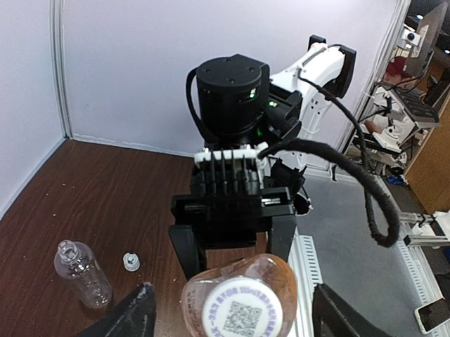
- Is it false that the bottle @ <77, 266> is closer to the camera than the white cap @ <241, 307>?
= yes
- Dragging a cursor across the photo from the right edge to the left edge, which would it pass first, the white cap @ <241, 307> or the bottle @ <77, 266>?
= the white cap
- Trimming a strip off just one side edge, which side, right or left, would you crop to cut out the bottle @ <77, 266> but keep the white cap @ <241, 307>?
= left
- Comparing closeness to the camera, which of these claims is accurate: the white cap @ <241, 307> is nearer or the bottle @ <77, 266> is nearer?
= the white cap is nearer
